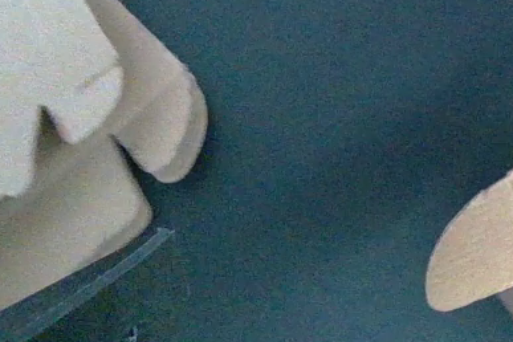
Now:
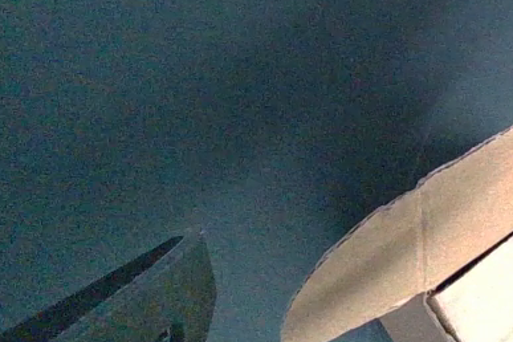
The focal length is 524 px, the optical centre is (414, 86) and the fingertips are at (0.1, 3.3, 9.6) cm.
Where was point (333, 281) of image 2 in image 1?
[454, 250]
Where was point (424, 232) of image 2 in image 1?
out of view
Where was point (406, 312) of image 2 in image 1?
out of view
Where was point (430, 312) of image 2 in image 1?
out of view
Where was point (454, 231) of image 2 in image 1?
out of view
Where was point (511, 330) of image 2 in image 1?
out of view
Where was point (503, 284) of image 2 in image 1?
out of view
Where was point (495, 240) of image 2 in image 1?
out of view
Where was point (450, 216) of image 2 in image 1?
out of view
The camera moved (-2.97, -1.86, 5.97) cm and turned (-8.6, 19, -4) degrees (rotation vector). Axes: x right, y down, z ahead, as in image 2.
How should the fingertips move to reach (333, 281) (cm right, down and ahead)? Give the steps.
Match in image 1: (454, 250)
Lens distortion: small
Without the rotation = (454, 250) rotated by (8.6, -19, 4) degrees = (270, 167)
Parallax in y = 167 - 281 = -114 px
Pixels from centre = 167 - 86 = 81 px
Depth = (focal length * move down - pixels from centre * move ahead) / parallax = (524 * (-1.86) - 81 * 5.97) / (-114) = (-974.64 - 483.57) / (-114) = -1458.21 / (-114) = 12.8 cm
Right of the camera = (x - centre x) * depth / focal length = (333 - 414) * 12.8 / 524 = -2.0 cm
Down from the camera = (y - centre y) * depth / focal length = (281 - 86) * 12.8 / 524 = 4.8 cm
Offset = (right, down, depth) - fingertips = (-2.0, 4.8, 12.8) - (0.1, 3.3, 9.6) = (-2.1, 1.5, 3.2) cm
Is that point where the fingertips would close? no
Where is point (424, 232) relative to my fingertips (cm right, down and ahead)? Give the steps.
Match in image 1: out of view, so can't triangulate
Depth by eye ~ 12.9 cm
Right of the camera = (x - centre x) * depth / focal length = (424 - 414) * 12.9 / 524 = 0.2 cm
Down from the camera = (y - centre y) * depth / focal length = (232 - 86) * 12.9 / 524 = 3.6 cm
Offset = (right, down, depth) - fingertips = (0.2, 3.6, 12.9) - (0.1, 3.3, 9.6) = (0.1, 0.3, 3.3) cm
Is that point where the fingertips would close? no
